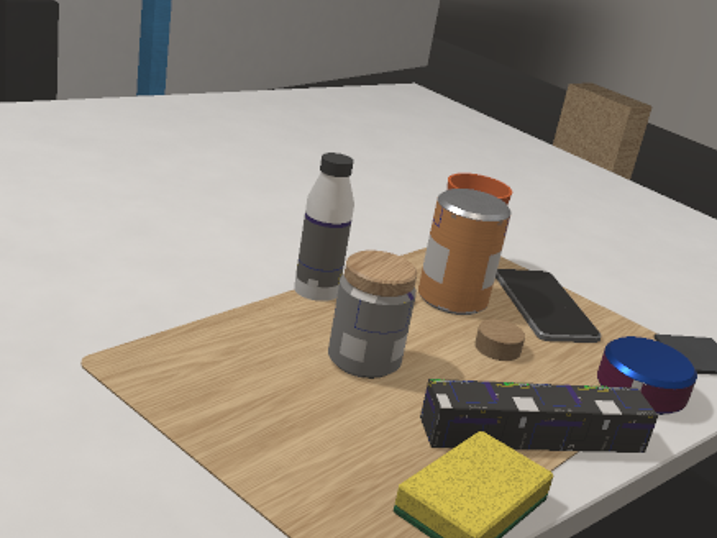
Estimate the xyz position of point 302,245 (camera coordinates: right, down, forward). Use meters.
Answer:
(-0.053, -0.023, 0.895)

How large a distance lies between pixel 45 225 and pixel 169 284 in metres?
0.168

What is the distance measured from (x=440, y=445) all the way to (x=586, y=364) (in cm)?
22.6

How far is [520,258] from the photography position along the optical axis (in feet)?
3.570

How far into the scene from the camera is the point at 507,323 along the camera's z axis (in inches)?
34.77

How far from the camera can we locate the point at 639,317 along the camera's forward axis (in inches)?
39.18

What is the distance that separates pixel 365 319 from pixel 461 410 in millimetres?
115

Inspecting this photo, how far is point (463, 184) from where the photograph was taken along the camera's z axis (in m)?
1.021

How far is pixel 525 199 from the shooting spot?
127.7 cm

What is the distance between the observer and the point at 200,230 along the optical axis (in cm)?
101.4

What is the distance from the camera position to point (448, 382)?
2.412 ft

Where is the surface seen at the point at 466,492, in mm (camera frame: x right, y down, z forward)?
(75, 154, 636)

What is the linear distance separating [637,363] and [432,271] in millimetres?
218

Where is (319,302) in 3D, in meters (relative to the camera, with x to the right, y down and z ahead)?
(-0.038, 0.033, 0.904)

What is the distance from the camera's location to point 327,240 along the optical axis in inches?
34.59

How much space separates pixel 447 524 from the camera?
61.2cm
